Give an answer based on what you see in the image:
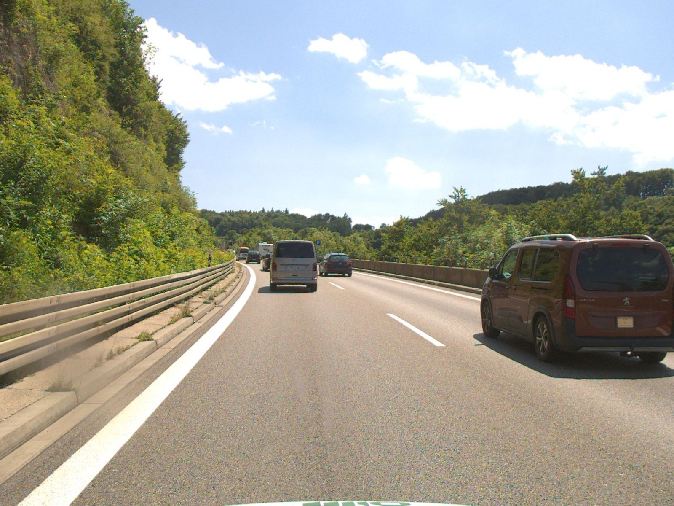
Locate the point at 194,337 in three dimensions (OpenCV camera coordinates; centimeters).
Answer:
(-256, 145, 1218)

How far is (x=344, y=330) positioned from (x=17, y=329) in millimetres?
7560

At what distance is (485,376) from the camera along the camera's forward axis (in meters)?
8.62

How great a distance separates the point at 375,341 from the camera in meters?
11.8

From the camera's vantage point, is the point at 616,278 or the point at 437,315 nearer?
the point at 616,278

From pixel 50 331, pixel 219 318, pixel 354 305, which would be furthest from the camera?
pixel 354 305

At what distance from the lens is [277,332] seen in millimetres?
13021

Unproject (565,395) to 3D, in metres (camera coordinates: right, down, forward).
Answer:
(2.51, 1.50, 7.57)

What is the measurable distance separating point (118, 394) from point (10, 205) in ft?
17.7

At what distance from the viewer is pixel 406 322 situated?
50.0ft

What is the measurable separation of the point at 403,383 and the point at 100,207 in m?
12.0

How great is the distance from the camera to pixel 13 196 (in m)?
11.9

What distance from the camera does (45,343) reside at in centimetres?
778

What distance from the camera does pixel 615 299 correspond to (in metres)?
8.81

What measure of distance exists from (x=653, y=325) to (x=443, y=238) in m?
46.2

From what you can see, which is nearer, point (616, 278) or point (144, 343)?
point (616, 278)

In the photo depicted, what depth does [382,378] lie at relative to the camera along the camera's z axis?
8.26 m

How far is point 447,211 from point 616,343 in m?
55.1

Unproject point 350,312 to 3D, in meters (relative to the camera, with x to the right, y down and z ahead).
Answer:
(0.35, 1.48, 17.93)

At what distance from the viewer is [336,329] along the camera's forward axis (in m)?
13.7

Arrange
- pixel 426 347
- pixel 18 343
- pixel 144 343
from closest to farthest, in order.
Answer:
1. pixel 18 343
2. pixel 144 343
3. pixel 426 347

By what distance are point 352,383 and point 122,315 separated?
5179 mm
